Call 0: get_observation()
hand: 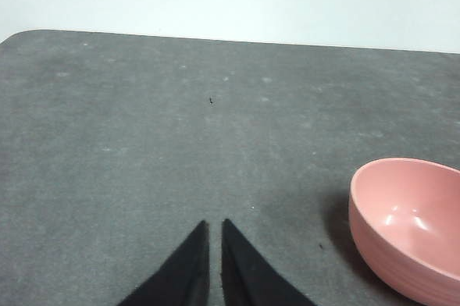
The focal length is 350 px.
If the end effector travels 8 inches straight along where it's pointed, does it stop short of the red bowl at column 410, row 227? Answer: No
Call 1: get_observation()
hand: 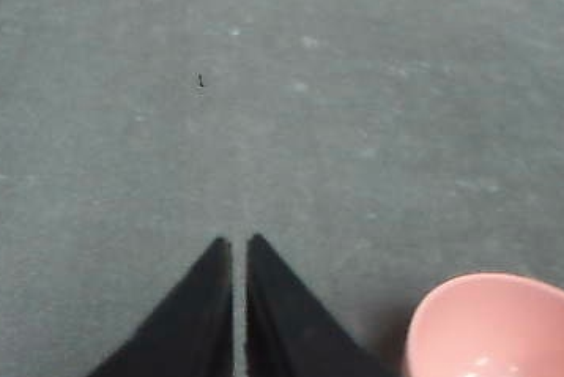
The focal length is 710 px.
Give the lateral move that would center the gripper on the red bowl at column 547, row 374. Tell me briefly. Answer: From here, 5.7 inches right.
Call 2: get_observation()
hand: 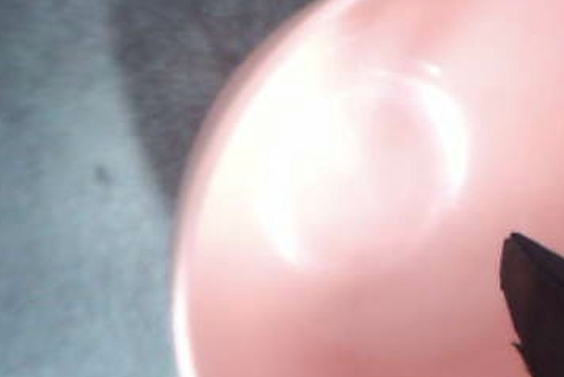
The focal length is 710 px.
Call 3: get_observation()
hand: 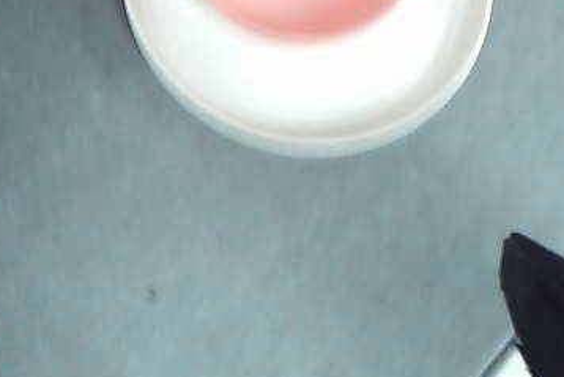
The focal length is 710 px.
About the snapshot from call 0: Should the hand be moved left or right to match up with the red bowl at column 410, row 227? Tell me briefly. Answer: Right, that's it.
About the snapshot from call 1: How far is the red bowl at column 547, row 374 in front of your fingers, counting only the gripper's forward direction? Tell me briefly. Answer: 6.5 inches from the fingertips.
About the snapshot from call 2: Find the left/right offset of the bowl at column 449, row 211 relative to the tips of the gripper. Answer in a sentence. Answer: My estimate is 2.2 inches right.
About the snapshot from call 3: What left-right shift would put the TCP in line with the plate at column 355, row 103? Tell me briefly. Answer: 2.4 inches right, roughly.
